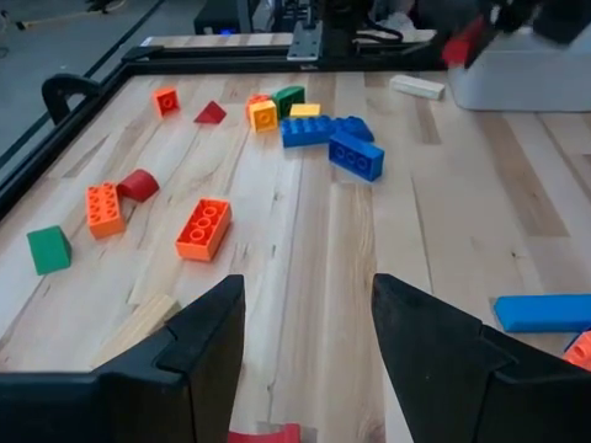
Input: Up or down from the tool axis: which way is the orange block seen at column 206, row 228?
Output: down
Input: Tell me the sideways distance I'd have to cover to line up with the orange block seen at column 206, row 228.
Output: left 0.072 m
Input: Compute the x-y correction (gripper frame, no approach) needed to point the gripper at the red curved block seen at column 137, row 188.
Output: left 0.158 m, down 0.056 m
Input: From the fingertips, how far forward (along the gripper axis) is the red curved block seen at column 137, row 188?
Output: 0.328 m
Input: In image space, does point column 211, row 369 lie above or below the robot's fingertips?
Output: below
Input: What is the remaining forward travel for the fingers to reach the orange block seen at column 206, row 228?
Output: 0.254 m
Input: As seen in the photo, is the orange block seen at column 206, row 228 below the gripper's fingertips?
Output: no
